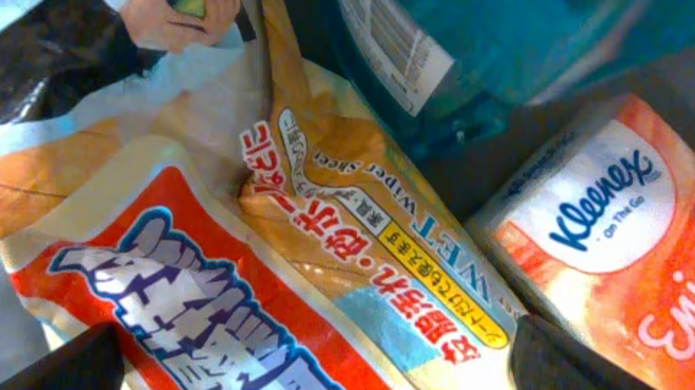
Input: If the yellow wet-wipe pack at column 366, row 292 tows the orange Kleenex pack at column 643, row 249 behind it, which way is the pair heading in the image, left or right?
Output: left
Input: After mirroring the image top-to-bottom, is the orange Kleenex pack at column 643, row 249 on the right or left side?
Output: right
